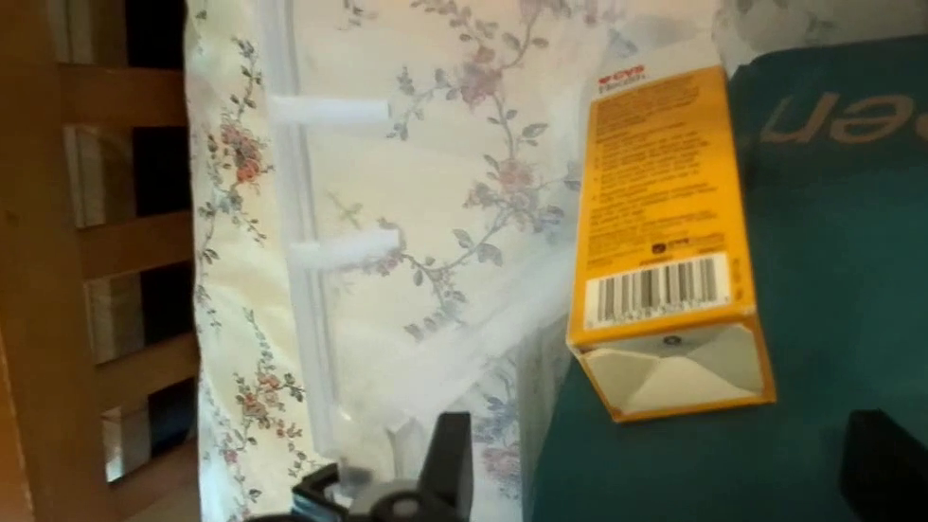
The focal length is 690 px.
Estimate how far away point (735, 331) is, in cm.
17.3
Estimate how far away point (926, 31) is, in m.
0.292
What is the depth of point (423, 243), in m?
0.411
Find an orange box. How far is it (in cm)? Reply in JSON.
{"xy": [667, 344], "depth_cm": 17.9}
